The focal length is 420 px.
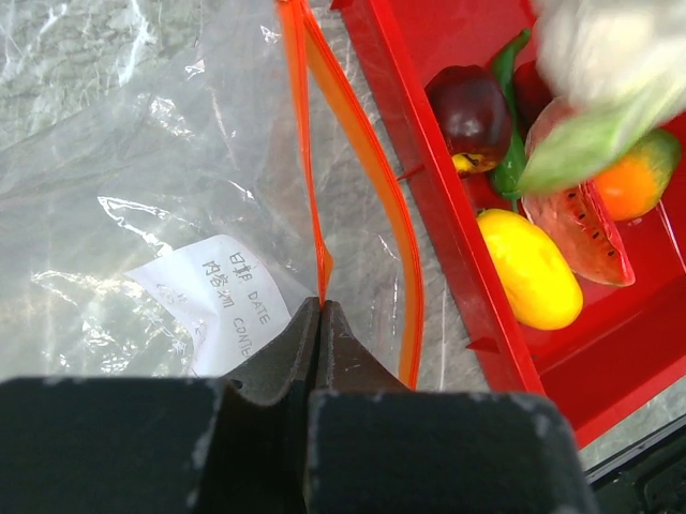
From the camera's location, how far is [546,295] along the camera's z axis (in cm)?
30.4

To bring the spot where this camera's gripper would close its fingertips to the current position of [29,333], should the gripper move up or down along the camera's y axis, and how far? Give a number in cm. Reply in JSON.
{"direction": "down", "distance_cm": 2.9}

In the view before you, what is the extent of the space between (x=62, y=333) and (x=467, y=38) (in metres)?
0.394

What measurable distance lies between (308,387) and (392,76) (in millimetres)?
243

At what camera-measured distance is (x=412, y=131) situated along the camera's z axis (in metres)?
0.277

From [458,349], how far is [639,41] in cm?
24.7

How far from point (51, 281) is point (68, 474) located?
0.291m

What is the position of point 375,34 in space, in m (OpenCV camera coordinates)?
(0.022, -0.147, 0.271)

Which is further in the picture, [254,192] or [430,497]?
[254,192]

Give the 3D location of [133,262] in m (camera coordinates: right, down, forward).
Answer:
(-0.141, 0.002, 0.282)

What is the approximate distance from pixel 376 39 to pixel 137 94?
0.556 ft

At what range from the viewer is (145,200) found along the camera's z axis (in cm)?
28.8

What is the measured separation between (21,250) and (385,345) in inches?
10.12

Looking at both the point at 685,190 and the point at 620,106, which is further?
the point at 685,190

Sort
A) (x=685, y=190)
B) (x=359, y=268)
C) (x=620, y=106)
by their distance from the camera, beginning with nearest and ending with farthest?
(x=620, y=106) < (x=359, y=268) < (x=685, y=190)

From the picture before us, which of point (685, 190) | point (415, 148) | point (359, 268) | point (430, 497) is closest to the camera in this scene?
point (430, 497)

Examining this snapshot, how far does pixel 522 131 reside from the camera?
354 millimetres

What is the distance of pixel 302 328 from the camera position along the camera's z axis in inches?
4.48

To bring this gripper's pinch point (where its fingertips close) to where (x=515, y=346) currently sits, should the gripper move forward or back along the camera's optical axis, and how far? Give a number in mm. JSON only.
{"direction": "forward", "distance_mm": 121}

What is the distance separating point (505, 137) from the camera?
290 mm

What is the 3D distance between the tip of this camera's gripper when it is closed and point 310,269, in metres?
0.168

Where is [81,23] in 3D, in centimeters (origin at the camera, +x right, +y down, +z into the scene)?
(-17.8, -16.3, 28.5)

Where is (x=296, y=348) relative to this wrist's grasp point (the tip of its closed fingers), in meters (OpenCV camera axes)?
(-0.005, 0.003, -0.051)

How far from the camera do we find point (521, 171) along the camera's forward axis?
0.336 metres

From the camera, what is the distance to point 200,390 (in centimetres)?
3.4

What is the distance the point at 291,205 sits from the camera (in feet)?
1.038

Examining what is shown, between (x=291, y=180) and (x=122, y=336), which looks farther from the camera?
(x=291, y=180)
